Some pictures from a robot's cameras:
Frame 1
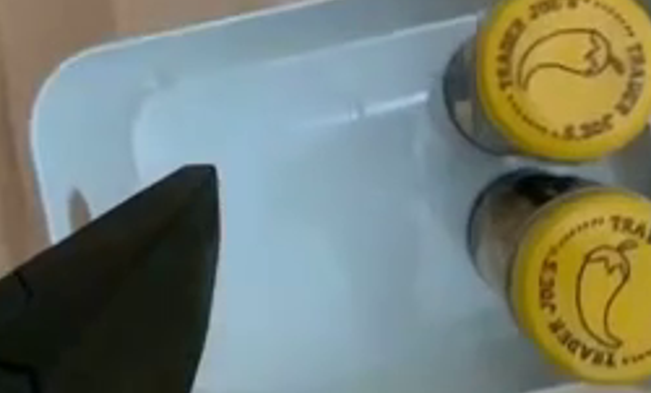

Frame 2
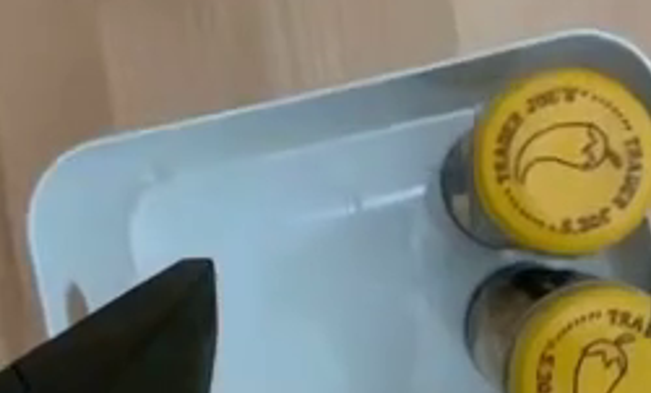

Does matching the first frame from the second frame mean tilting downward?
yes
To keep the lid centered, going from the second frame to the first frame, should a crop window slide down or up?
up
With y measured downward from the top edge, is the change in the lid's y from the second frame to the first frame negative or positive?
negative
